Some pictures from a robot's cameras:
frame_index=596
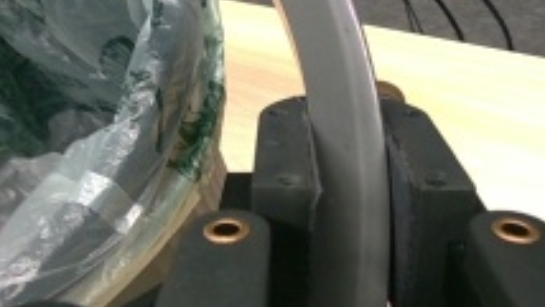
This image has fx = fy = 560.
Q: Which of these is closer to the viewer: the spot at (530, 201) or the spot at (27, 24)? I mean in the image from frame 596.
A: the spot at (27, 24)
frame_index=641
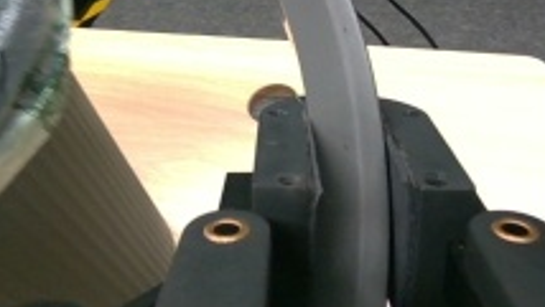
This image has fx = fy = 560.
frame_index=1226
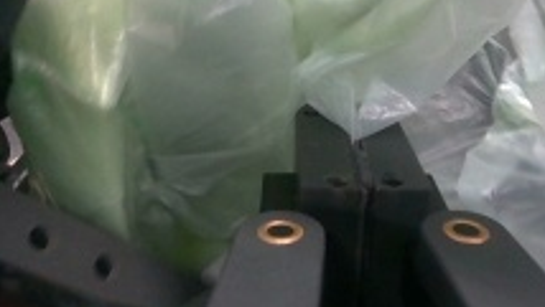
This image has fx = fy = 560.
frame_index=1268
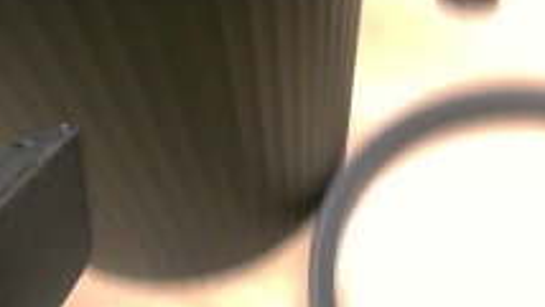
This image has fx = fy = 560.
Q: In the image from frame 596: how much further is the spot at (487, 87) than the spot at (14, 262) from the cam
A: 12.4 inches
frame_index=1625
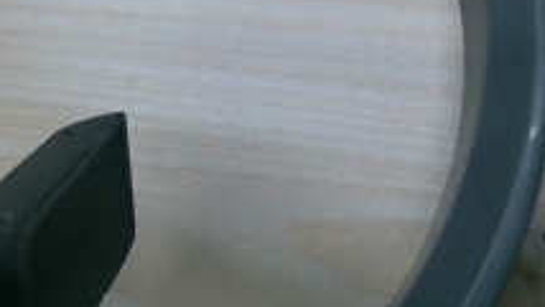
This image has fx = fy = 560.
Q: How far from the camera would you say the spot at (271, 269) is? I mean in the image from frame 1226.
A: 2.8 inches
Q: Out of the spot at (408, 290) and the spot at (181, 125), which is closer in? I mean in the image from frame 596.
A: the spot at (408, 290)
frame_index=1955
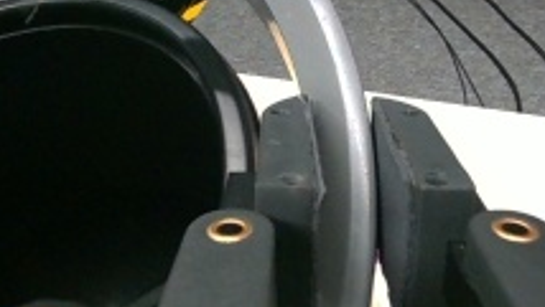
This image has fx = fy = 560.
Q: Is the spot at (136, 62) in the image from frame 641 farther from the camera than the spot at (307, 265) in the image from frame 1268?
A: yep
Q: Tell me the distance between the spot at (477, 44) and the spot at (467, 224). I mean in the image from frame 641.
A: 54.1 inches
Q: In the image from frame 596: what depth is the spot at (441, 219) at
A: 3.0 inches
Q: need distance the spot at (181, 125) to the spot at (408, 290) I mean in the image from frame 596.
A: 4.2 inches
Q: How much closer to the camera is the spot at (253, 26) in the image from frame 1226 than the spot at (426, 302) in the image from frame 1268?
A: 7.0 inches
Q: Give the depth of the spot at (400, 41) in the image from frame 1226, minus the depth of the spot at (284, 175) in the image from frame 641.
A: 0.8 inches
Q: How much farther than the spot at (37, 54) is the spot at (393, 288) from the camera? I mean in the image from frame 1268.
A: 4.9 inches
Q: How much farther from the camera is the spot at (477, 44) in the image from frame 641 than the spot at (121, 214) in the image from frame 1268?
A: 43.5 inches
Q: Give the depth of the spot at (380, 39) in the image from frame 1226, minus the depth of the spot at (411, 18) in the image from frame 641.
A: -52.2 inches
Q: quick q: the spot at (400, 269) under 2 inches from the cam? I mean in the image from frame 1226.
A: nope
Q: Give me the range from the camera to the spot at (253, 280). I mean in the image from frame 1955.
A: 2.5 inches
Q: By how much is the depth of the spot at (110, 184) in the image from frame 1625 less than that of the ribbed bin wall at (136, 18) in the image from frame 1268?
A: 2.6 inches
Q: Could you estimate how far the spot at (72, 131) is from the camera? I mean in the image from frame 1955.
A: 10.8 inches
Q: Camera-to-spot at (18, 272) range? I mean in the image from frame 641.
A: 11.1 inches
